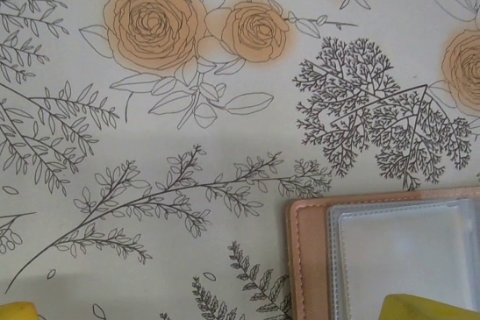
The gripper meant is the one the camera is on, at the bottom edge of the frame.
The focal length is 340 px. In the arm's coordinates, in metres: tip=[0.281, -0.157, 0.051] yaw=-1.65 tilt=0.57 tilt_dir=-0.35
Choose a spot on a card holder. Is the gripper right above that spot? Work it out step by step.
Card holder: at (414, 247)
Going straight down, the gripper lands at: (191, 290)
Offset right in the picture ≈ 0.094 m
Offset up in the picture ≈ 0.014 m
Picture right, in the arm's axes = (cos(yaw), sin(yaw)) = (cos(-1.65), sin(-1.65)) = (-0.079, -0.997)
Picture up, in the arm's axes = (-sin(yaw), cos(yaw)) = (0.997, -0.079)
Move = offset right × picture right + offset up × picture up = 0.094 × (-0.079, -0.997) + 0.014 × (0.997, -0.079) = (0.007, -0.095) m
New position = tip + move = (0.281, -0.157) + (0.007, -0.095) = (0.288, -0.252) m
Distance to move = √(0.007² + (-0.095)²) = 0.095 m
Lined up (within 0.02 m)? 0.095 ≥ 0.02, so no
